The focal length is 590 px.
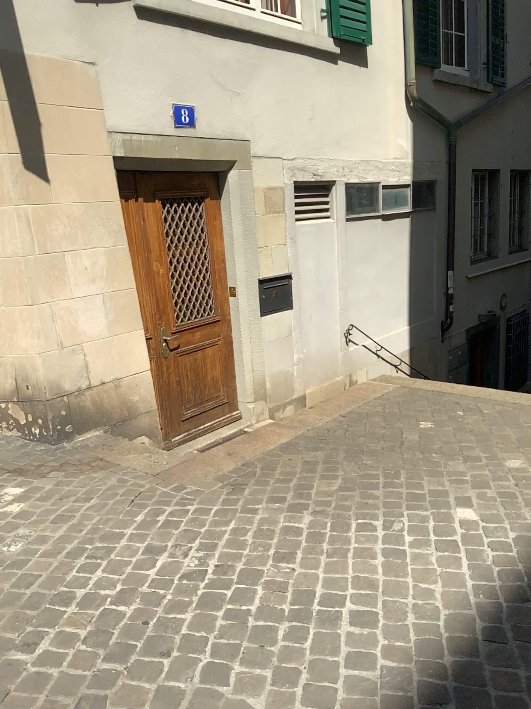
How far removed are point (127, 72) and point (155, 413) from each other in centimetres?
243

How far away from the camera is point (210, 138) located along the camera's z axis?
4.73 meters

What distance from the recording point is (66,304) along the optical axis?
3852 mm

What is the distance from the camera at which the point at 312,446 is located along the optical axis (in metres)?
3.59

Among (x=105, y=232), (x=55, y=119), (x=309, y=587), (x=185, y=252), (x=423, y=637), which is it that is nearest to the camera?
(x=423, y=637)

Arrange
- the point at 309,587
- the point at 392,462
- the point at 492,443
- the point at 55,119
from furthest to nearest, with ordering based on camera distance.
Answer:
the point at 55,119, the point at 492,443, the point at 392,462, the point at 309,587

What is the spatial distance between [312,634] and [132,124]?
361 centimetres

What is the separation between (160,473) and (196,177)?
2.71 metres

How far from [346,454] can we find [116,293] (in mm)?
1951

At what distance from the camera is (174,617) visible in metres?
2.05

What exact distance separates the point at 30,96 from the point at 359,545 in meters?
3.09

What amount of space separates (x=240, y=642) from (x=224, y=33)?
4546 millimetres

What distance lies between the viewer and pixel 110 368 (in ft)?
13.5

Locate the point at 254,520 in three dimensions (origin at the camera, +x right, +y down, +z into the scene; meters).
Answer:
(-0.05, 0.76, 2.66)

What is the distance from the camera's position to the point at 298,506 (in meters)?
2.77

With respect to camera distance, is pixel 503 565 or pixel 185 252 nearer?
pixel 503 565

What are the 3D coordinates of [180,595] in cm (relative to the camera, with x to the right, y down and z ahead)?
(-32, 89, 216)

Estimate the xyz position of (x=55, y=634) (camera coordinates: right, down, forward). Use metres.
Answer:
(-0.71, 0.95, 1.99)

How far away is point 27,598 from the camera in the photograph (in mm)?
2172

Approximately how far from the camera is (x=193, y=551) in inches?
96.0

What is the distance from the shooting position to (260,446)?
3.83m

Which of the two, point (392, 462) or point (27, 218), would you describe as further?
point (27, 218)

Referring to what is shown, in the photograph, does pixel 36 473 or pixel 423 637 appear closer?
pixel 423 637
